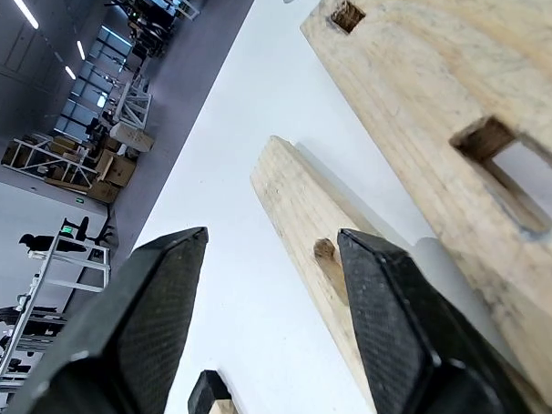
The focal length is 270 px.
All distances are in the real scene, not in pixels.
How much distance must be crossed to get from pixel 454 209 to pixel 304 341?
3.48 inches

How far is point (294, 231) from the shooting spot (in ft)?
0.437

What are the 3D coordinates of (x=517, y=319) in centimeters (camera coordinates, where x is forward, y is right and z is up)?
(6.5, 5.8, -2.7)

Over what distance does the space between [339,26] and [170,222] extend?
0.260 metres

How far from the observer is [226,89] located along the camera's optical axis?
0.359m

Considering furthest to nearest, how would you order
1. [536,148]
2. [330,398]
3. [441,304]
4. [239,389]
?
[239,389] > [330,398] > [536,148] > [441,304]

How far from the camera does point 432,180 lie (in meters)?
0.091

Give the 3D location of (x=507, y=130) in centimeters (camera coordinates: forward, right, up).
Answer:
(8.4, 7.0, 2.3)

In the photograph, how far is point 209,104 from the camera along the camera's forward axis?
15.50 inches

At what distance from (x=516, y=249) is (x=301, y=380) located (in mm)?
100

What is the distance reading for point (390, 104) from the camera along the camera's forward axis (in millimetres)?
117

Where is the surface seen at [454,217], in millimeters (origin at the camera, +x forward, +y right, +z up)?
(83, 54, -3)

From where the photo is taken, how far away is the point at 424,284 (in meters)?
0.061

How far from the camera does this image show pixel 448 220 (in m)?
0.083

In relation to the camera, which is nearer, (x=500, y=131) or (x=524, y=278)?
(x=524, y=278)

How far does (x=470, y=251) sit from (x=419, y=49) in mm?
86

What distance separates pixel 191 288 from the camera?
0.287ft

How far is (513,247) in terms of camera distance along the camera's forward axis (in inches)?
2.76

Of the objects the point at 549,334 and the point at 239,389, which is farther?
the point at 239,389

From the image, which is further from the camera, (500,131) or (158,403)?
(500,131)

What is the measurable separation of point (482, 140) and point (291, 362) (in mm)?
121

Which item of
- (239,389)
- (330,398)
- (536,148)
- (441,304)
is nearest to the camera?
(441,304)

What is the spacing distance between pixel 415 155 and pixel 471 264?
0.138ft
